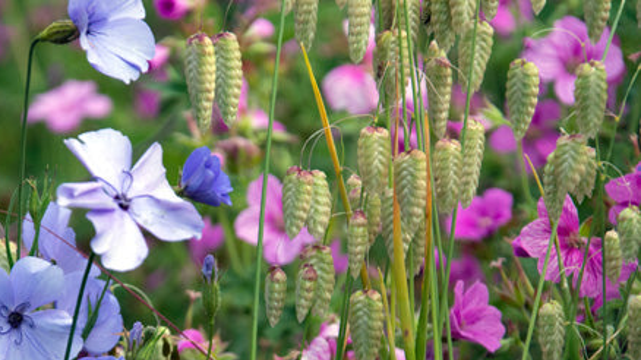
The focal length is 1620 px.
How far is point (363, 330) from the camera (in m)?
0.31
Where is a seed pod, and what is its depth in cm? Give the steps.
Pixel: (201, 78)
Endpoints: (199, 32), (204, 132)
Span in the image = √((204 - 199)² + (132 - 32)²) = 100 px
Actual span ≈ 1.9 cm
Depth = focal length · actual span / span in the image = 1620 · 1.9 / 100 = 30.8 cm
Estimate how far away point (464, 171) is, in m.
0.32
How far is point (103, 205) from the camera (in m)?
0.29
